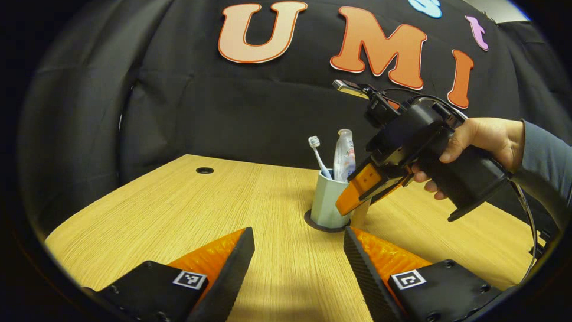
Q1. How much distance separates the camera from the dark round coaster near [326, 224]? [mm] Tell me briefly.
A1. The dark round coaster near [326, 224] lies at roughly 328 mm from the camera.

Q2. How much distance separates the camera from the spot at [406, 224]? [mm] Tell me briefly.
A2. The spot at [406, 224] lies at roughly 343 mm from the camera.

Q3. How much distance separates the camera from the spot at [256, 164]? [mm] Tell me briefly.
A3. The spot at [256, 164] lies at roughly 672 mm from the camera.

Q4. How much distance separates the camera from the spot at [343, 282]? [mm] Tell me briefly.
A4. The spot at [343, 282] lies at roughly 193 mm from the camera.

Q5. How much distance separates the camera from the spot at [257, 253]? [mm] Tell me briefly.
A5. The spot at [257, 253] lies at roughly 242 mm from the camera.

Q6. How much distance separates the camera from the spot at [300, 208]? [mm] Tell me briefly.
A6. The spot at [300, 208] lies at roughly 401 mm from the camera.

